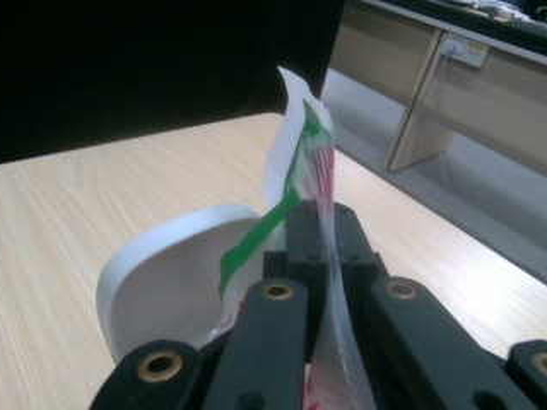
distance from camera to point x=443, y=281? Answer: 39.1 cm
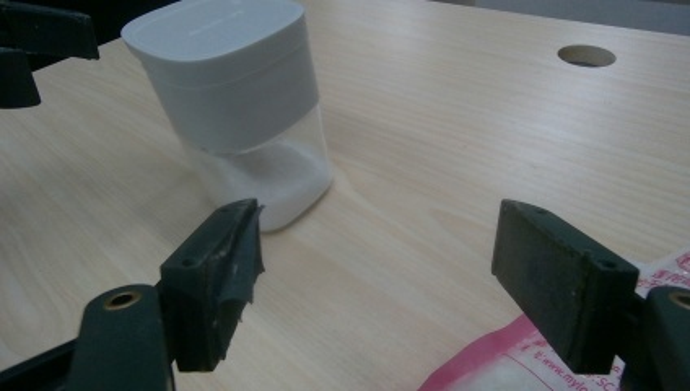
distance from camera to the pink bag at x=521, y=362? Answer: 11.6 cm
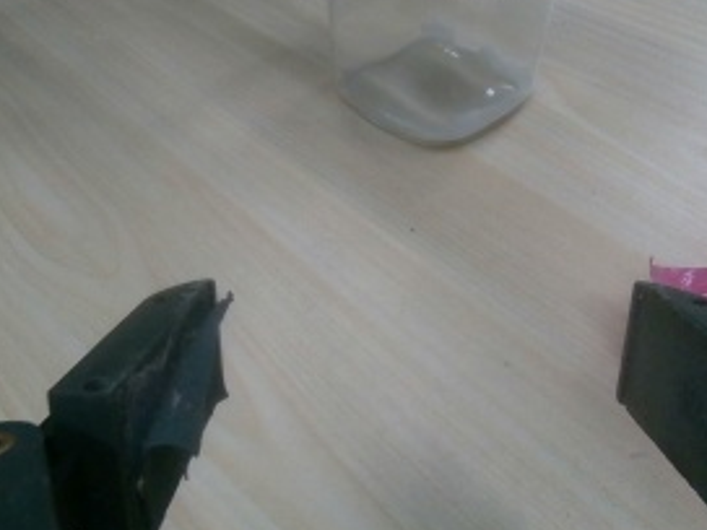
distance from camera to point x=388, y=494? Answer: 14.2 cm
